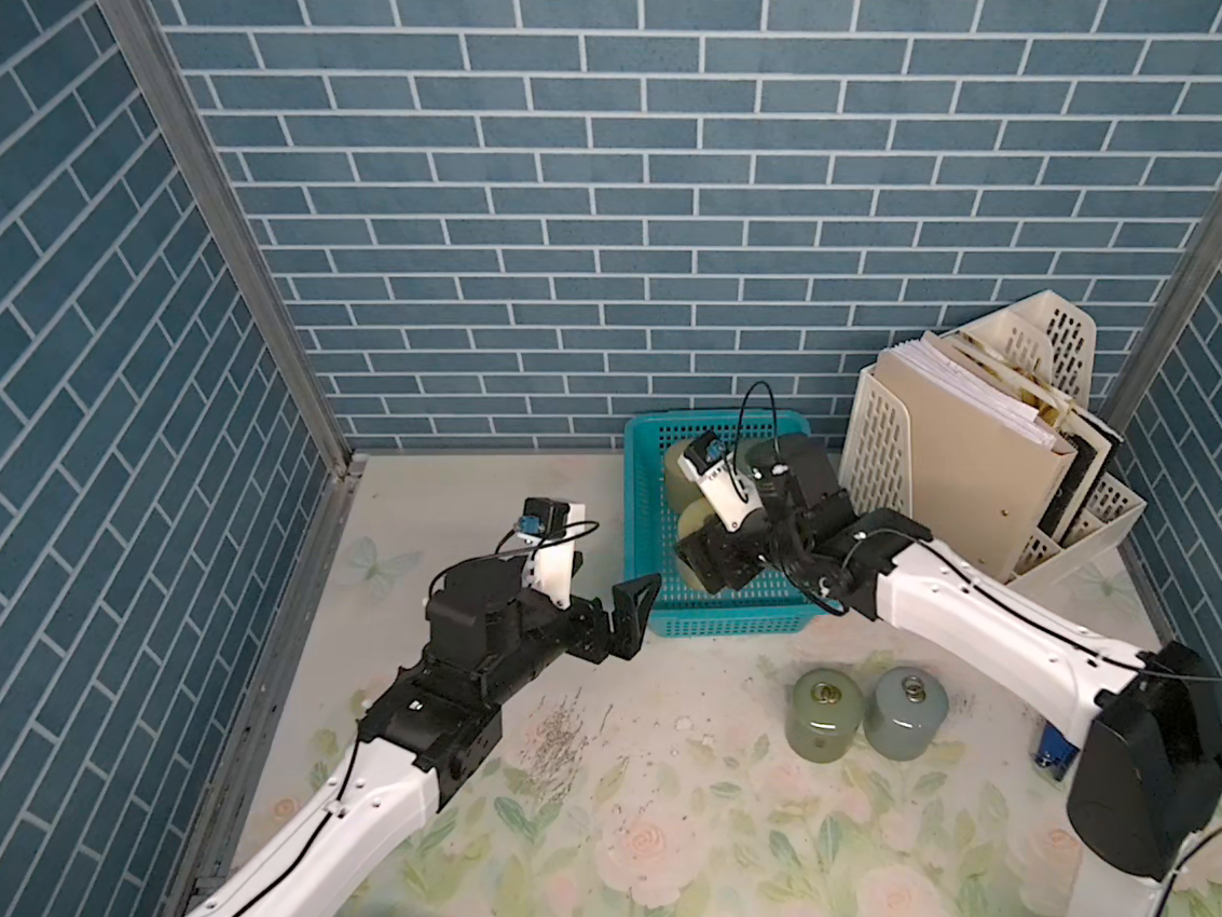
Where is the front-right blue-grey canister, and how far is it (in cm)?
(908, 702), 87.5 cm
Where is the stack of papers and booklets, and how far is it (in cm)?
(980, 380), 88.6 cm
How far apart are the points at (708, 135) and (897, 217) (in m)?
0.256
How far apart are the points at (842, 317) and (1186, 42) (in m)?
0.461
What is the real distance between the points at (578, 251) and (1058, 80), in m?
0.578
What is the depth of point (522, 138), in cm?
90.3
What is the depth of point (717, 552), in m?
0.764
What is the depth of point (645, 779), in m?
0.910
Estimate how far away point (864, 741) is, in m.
0.939
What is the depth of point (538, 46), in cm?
82.8
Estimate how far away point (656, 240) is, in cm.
99.8
